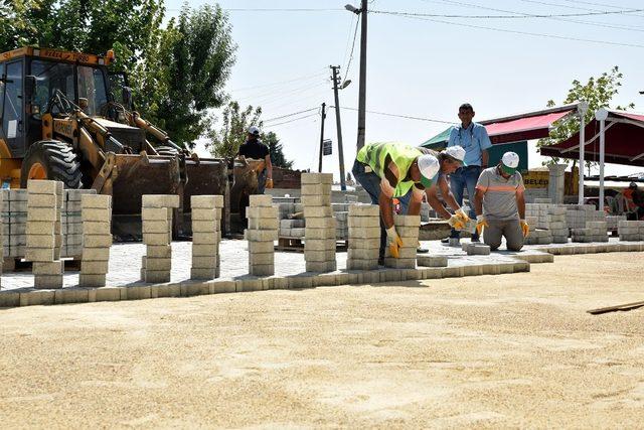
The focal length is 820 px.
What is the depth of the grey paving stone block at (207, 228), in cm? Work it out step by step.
Endpoints: (191, 227), (220, 225)
Real size: about 26.6 cm
Size in pixels = sqrt((220 - 191)^2 + (227 - 225)^2) = 29 px
Distance from the camera = focal length * real size / size in pixels = 820 * 26.6 / 29 = 752.1 cm
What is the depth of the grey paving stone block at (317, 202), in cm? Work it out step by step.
Endpoints: (301, 201), (331, 200)
Real size: about 31.0 cm
Size in pixels = sqrt((331 - 301)^2 + (201 - 200)^2) = 30 px
Distance from the camera = focal length * real size / size in pixels = 820 * 31.0 / 30 = 847.3 cm
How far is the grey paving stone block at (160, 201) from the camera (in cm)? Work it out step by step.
Endpoints: (141, 200), (179, 201)
Real size: about 34.7 cm
Size in pixels = sqrt((179 - 141)^2 + (201 - 200)^2) = 38 px
Distance from the camera = focal length * real size / size in pixels = 820 * 34.7 / 38 = 748.8 cm
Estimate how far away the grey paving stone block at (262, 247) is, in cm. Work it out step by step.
Endpoints: (247, 247), (274, 247)
Real size: about 26.0 cm
Size in pixels = 274 - 247 = 27 px
Distance from the camera = focal length * real size / size in pixels = 820 * 26.0 / 27 = 789.6 cm
